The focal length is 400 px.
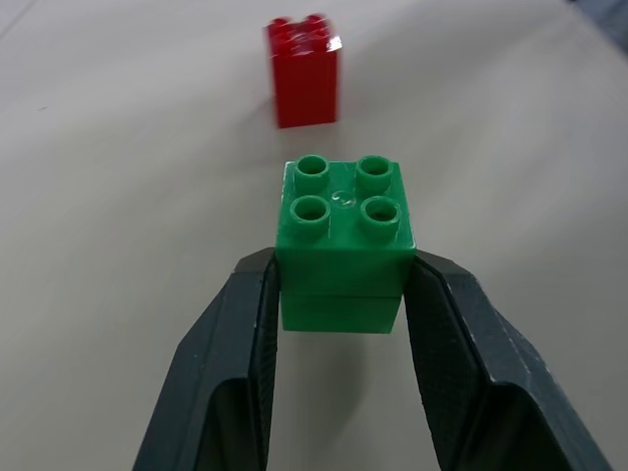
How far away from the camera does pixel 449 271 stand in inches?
3.12

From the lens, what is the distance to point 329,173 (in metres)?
0.104

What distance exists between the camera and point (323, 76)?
0.194 m

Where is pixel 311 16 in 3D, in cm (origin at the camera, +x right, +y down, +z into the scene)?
(-0.1, -11.3, 20.2)

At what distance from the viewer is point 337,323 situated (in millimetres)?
111

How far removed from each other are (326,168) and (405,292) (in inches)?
1.46

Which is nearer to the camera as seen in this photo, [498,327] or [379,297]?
[498,327]

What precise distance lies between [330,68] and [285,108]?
0.030 m

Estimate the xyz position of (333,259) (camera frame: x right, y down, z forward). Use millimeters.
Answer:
(4, 5, 92)

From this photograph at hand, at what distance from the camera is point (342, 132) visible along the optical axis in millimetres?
208

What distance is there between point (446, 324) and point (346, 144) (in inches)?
5.73

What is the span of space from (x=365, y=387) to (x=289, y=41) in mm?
162

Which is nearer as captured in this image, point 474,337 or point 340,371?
point 474,337

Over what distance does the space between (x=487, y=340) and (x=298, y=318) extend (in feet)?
0.183

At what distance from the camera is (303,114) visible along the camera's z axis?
8.17 inches

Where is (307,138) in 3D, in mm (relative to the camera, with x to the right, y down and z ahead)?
(-3, -51, 207)

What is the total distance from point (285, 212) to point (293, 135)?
4.79 inches

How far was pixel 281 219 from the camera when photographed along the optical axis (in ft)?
0.315

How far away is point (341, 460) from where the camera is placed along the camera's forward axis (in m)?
0.090

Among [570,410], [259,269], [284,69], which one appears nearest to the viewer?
[570,410]

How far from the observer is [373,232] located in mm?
90

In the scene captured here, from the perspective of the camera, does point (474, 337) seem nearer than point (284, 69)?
Yes

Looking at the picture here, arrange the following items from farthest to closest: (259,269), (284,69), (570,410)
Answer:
(284,69), (259,269), (570,410)
